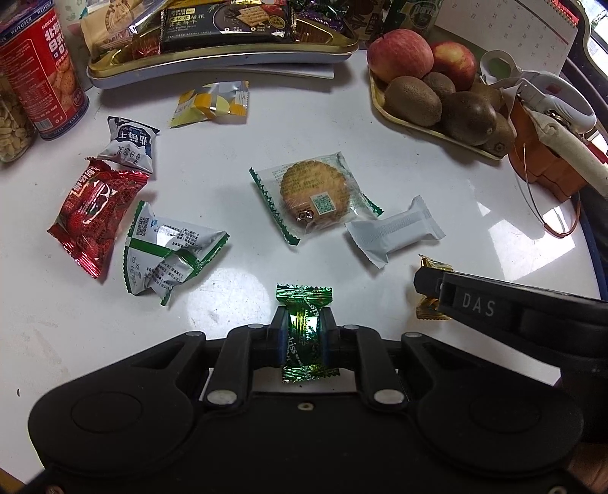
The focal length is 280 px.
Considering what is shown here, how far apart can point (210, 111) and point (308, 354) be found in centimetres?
21.7

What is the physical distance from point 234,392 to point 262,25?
28.7 cm

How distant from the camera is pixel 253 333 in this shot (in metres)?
0.10

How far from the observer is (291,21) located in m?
0.22

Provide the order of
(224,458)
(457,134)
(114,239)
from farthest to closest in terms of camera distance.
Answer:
(457,134) > (114,239) > (224,458)

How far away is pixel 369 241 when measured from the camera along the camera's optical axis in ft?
0.66

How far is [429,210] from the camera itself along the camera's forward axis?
241mm

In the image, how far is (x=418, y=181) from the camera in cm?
25.1

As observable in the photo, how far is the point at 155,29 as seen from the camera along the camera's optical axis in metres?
0.20

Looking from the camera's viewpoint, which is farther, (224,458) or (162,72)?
(162,72)

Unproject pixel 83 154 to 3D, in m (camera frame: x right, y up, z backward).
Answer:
(-0.218, 0.091, -0.202)

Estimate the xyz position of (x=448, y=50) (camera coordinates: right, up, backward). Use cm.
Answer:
(17.5, 24.3, -25.5)

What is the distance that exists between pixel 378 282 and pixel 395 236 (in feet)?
0.12

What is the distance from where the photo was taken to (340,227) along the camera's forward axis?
217 millimetres

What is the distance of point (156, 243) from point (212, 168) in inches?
3.48

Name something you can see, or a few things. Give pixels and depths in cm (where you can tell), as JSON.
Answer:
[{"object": "green candy", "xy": [305, 334]}, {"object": "snack tin", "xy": [228, 61], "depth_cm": 22.6}]

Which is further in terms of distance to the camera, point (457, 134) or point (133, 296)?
point (457, 134)

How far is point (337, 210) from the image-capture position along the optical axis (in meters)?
0.20
